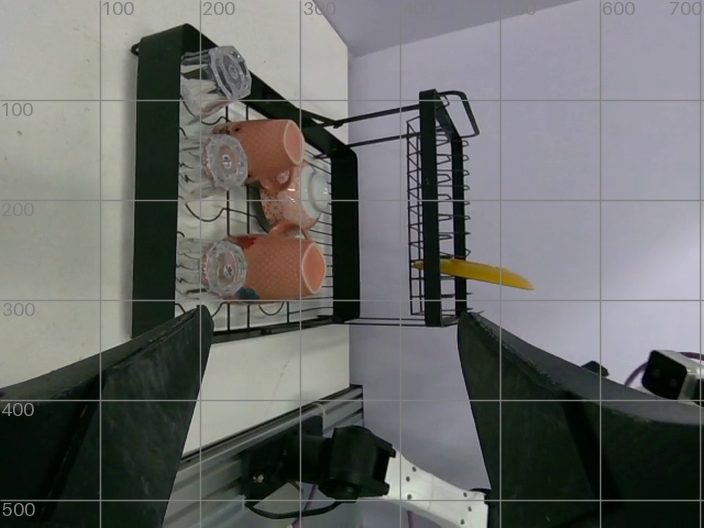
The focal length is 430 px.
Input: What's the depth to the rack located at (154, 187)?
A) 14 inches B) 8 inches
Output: A
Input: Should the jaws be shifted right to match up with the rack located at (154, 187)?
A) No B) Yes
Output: A
